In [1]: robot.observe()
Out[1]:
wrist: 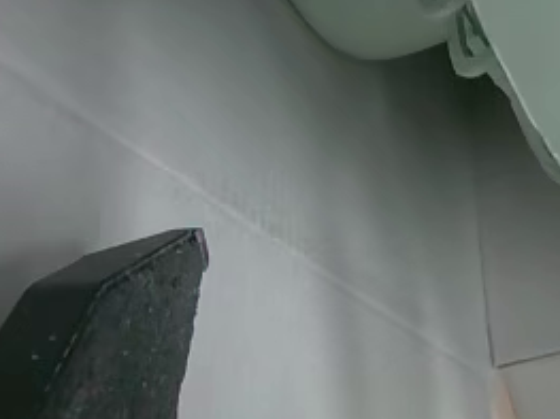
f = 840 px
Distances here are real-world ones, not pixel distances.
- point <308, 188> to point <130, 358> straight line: 6.9 cm
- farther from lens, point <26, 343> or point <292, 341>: Point <292, 341>
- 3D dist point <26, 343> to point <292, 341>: 6.3 cm
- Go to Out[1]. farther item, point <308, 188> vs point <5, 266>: Point <308, 188>
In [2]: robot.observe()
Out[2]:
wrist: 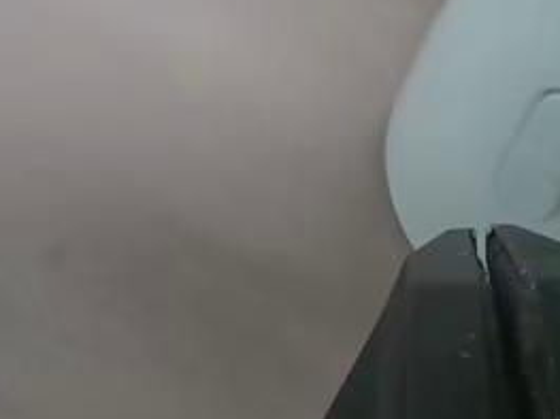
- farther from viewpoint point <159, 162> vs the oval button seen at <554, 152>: Point <159, 162>
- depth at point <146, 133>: 15.6 cm
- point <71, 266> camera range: 13.9 cm
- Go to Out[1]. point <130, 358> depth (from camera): 8.4 cm
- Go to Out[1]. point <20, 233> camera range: 9.6 cm
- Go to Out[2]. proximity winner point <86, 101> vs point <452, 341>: Point <452, 341>
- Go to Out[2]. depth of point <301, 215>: 14.8 cm
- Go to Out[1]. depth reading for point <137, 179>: 11.5 cm
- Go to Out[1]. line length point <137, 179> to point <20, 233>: 2.1 cm
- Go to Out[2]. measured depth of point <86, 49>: 16.6 cm
